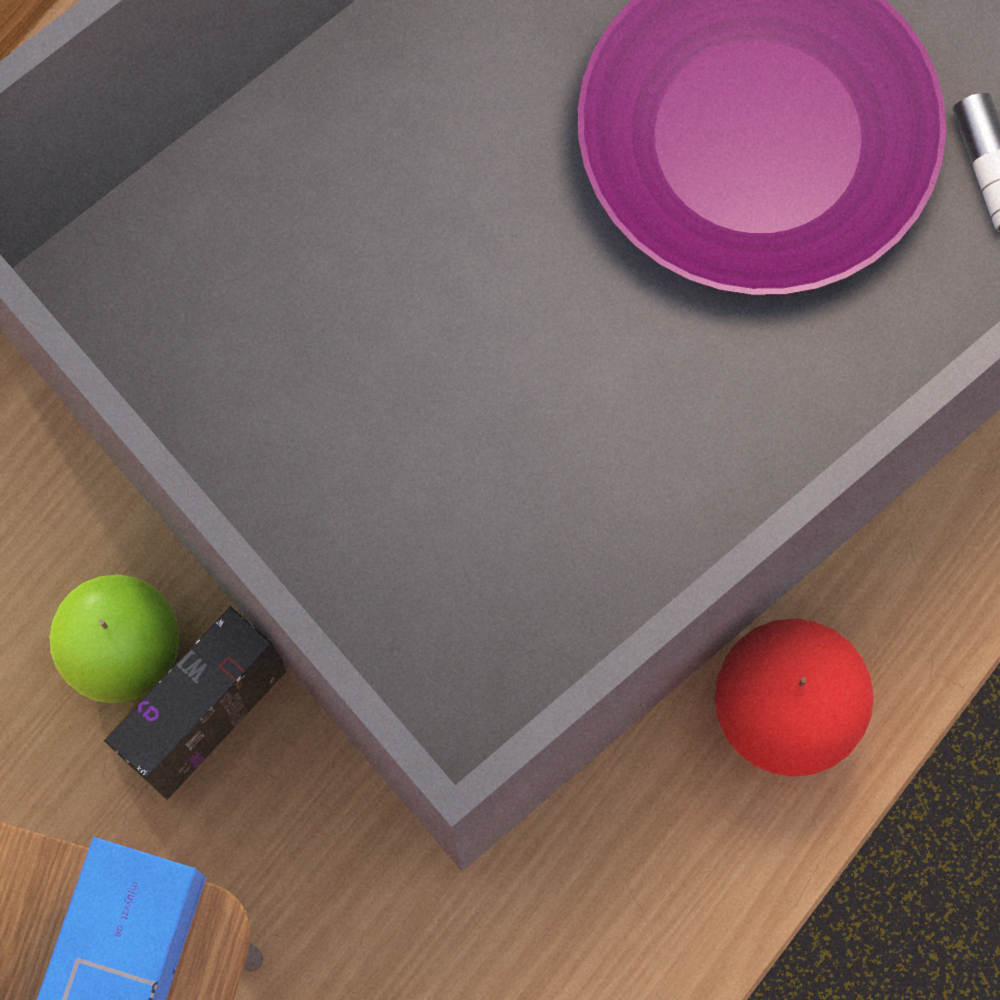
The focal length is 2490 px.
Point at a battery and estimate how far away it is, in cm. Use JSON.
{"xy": [982, 146], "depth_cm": 127.7}
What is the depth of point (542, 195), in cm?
129.3
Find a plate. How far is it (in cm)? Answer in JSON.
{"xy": [762, 136], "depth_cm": 129.6}
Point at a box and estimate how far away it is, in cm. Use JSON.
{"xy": [197, 703], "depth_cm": 115.9}
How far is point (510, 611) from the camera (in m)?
1.237
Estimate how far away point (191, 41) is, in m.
1.225
